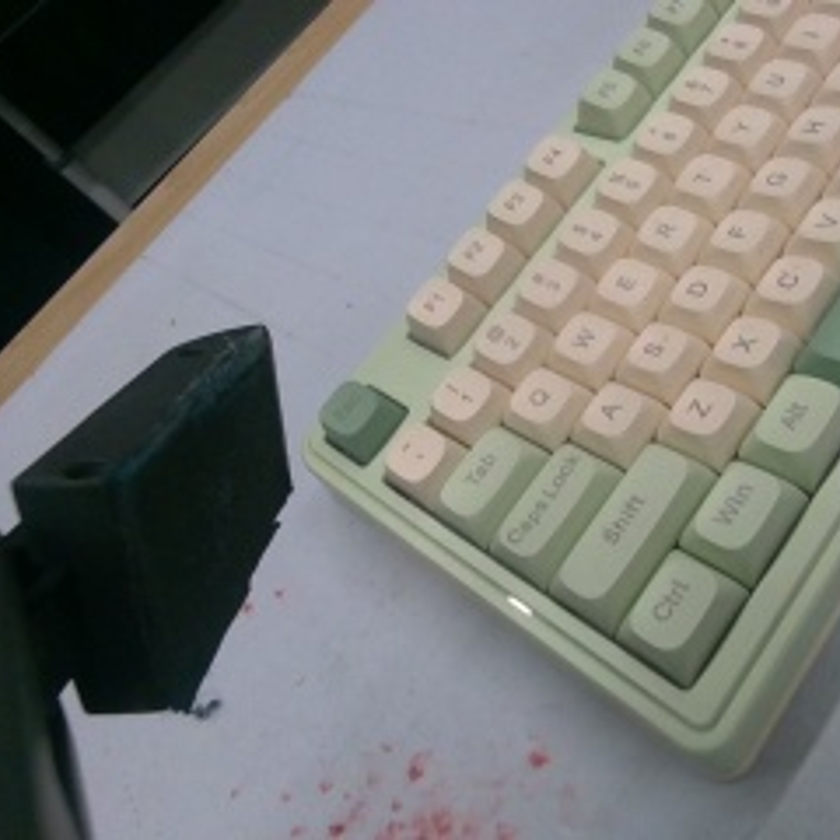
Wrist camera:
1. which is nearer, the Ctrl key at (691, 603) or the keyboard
Ctrl key
